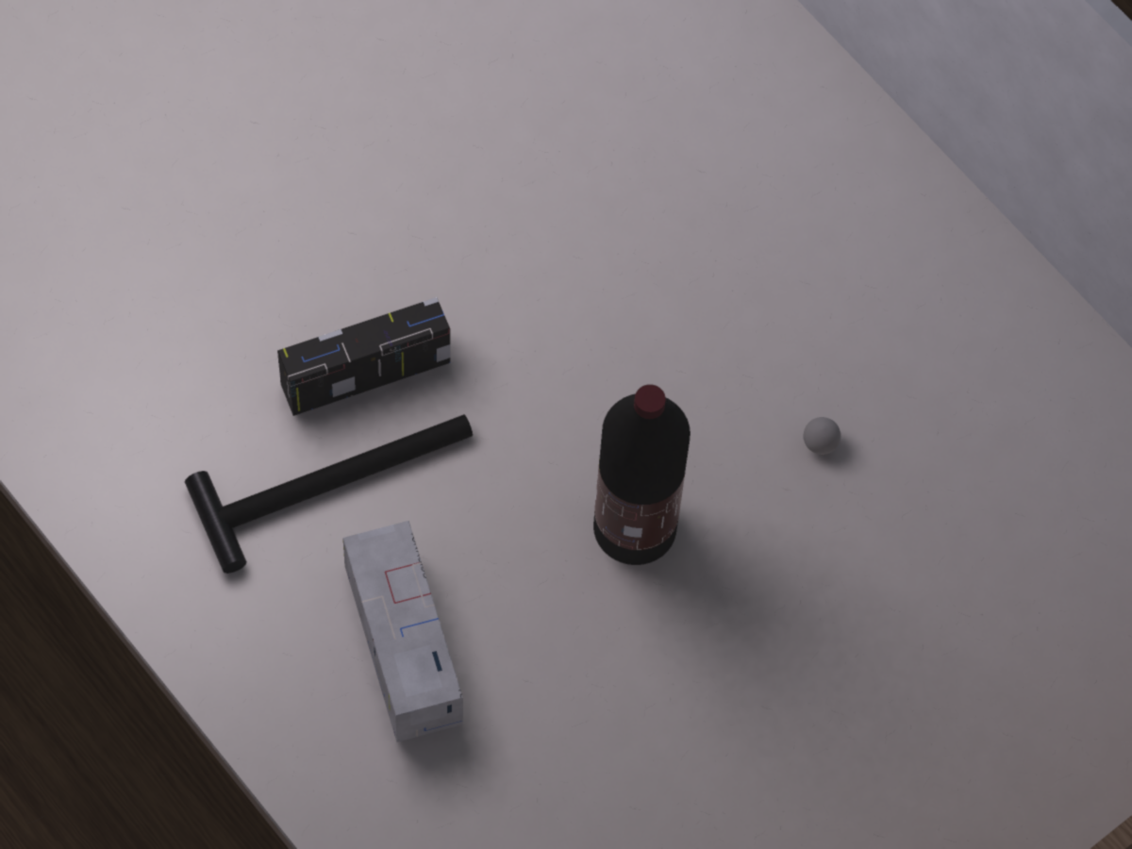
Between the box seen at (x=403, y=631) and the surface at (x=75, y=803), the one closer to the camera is the box seen at (x=403, y=631).
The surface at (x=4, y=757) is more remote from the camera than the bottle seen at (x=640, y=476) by 0.99 m.
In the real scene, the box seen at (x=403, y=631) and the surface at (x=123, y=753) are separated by 1.02 m, point to point.
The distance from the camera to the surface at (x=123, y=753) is 4.51 m.
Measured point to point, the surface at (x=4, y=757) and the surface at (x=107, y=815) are 0.15 m apart.
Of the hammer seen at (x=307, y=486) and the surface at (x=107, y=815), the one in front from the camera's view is the hammer seen at (x=307, y=486).
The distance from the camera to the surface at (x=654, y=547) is 3.68 m.
